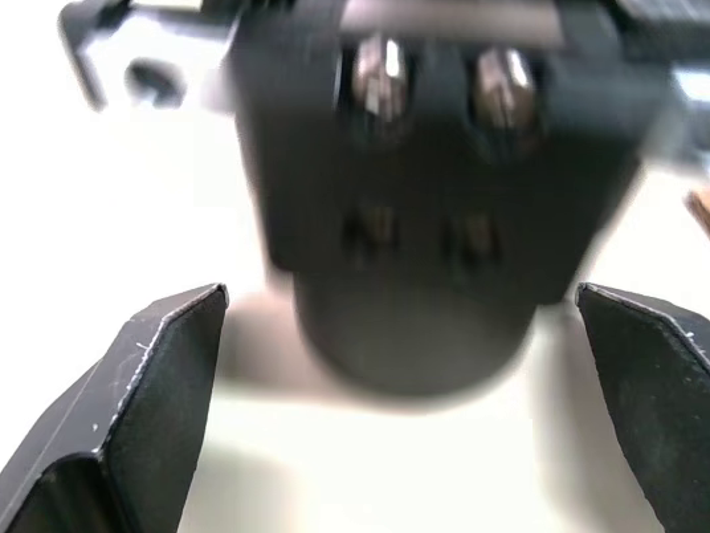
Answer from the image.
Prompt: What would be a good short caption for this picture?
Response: Gripper over a white surface

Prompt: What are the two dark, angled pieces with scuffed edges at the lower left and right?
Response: The gripper's fingers

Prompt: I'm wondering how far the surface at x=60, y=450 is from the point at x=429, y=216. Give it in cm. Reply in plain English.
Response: 5 cm or so.

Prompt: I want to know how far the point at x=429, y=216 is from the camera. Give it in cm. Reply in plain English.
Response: Somewhere near 5 cm.

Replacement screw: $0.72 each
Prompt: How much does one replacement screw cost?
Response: One replacement screw costs $0.72.

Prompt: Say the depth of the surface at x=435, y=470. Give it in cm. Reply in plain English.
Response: Maybe 9 cm.

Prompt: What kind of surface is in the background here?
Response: It's a plain, bright white surface.

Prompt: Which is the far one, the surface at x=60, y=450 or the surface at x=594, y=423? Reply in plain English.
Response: Looks like the surface at x=594, y=423.

